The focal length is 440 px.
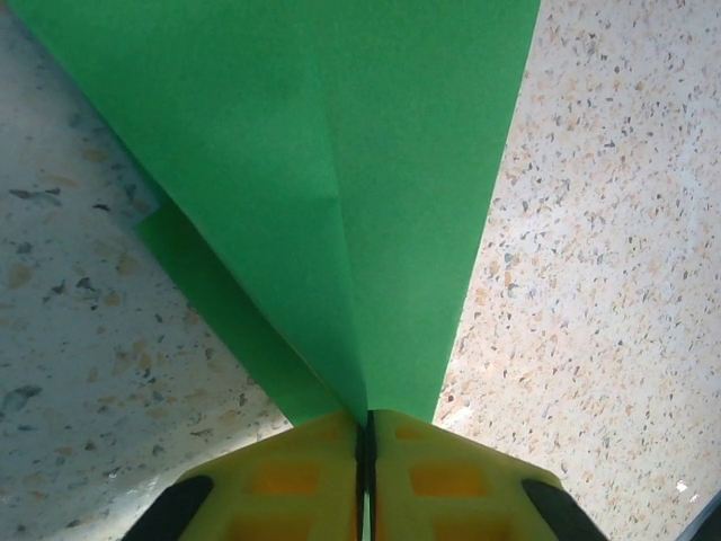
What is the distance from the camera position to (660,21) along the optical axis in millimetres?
141

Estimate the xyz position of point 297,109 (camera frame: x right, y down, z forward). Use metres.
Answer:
(-0.012, -0.032, 0.086)

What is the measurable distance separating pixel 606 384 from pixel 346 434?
135 millimetres

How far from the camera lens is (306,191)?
90mm

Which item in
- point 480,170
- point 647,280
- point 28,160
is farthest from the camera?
point 647,280

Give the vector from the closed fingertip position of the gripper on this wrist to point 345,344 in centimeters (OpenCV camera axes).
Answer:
(-0.5, -1.8, 0.2)

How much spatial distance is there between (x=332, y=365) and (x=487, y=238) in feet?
0.191

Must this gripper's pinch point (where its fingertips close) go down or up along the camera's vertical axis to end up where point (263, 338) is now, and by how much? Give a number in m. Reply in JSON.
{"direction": "up", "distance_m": 0.020}

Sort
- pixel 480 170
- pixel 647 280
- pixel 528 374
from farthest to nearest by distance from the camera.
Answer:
pixel 647 280 > pixel 528 374 > pixel 480 170

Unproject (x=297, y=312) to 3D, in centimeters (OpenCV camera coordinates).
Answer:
(-1.3, 0.9, 9.4)

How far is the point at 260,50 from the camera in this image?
0.081 meters

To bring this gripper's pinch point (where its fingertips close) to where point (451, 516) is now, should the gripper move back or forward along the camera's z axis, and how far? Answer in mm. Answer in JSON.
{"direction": "back", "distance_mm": 37}

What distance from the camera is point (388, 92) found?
0.095m

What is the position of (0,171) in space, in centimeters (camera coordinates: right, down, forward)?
(-5.7, -1.6, 6.9)

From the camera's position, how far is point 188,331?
8.8 cm

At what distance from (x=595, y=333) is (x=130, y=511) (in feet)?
0.496

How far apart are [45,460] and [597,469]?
18.9cm

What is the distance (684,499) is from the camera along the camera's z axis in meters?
0.227

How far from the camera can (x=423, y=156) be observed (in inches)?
4.03

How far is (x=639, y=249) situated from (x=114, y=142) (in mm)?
170

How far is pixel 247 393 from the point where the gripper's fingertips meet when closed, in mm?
27

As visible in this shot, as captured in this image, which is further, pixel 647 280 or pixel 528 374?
pixel 647 280

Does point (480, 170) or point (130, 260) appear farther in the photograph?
point (480, 170)

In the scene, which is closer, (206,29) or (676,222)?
(206,29)

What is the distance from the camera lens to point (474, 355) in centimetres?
12.9

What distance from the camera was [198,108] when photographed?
7.9cm

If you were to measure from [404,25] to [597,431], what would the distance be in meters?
0.164
